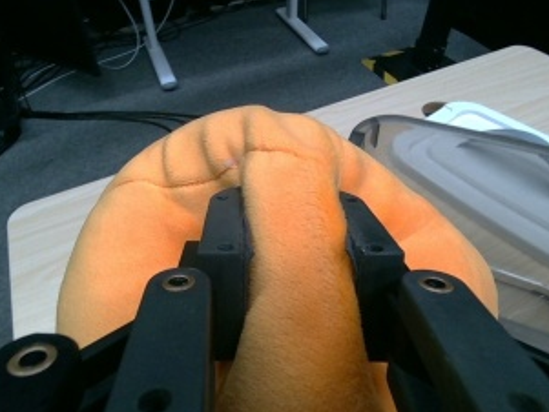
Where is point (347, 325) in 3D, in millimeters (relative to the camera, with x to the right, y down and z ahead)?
(14, 23, 79)

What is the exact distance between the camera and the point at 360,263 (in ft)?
0.266

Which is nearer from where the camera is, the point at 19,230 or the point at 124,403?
the point at 124,403

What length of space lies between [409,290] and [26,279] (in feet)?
1.316

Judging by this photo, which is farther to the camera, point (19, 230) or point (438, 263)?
point (19, 230)

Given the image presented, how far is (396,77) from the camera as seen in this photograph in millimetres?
1736

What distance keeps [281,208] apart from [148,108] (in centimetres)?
168.7

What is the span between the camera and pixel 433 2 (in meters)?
1.555

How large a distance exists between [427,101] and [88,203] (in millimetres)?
465

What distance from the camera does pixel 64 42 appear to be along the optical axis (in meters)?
1.556

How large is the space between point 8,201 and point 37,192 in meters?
0.096

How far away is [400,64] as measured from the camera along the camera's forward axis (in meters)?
1.793

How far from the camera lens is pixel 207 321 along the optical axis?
0.205ft

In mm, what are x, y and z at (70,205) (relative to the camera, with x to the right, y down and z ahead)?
(-231, -1, 433)

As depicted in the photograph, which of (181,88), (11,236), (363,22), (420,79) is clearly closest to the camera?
(11,236)

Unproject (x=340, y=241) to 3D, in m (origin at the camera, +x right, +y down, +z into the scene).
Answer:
(0.014, 0.008, 0.088)

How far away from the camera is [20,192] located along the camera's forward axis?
131.6cm

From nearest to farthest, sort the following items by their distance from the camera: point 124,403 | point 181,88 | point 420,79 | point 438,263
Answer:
point 124,403 → point 438,263 → point 420,79 → point 181,88

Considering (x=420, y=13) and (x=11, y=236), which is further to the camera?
(x=420, y=13)

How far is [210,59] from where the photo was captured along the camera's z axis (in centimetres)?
190.8

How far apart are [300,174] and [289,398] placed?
52 millimetres

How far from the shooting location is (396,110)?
549 millimetres

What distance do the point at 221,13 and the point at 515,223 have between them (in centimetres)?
222.3
